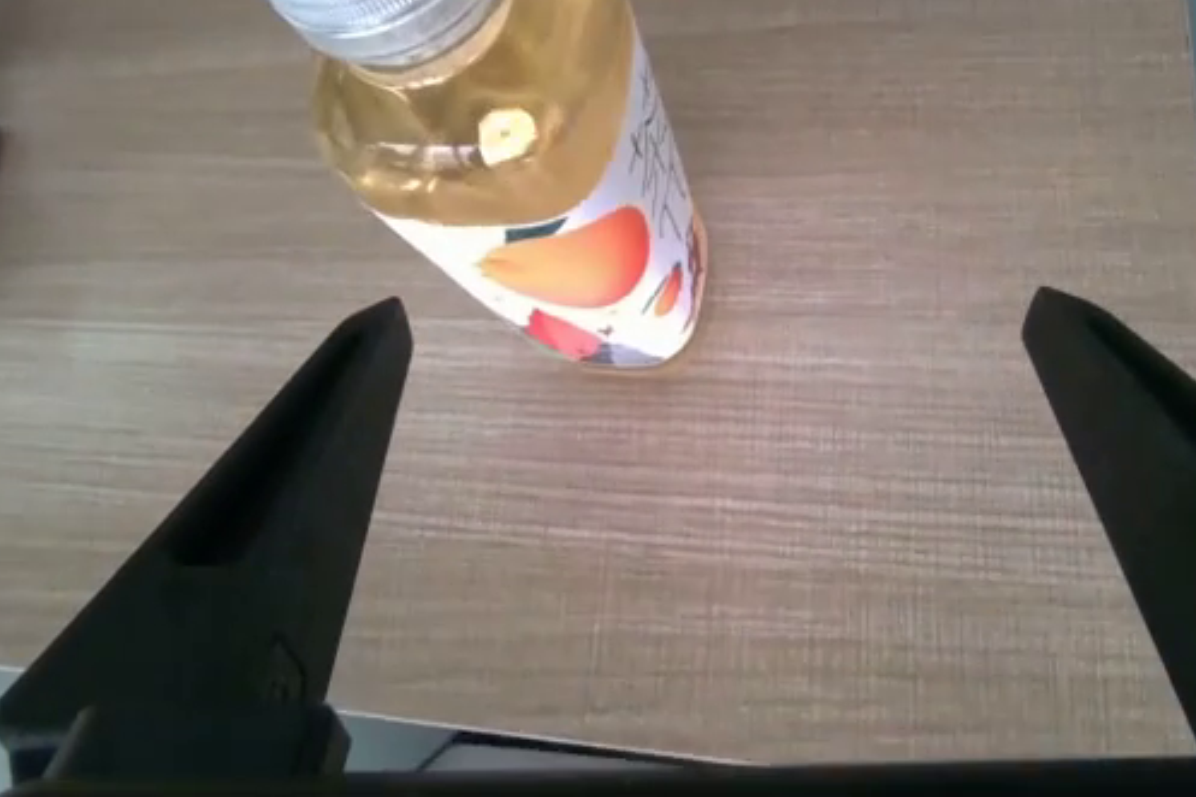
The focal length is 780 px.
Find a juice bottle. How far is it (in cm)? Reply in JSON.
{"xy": [496, 143], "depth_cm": 14.2}
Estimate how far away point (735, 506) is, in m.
0.253
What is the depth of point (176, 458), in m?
0.297
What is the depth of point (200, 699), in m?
0.064
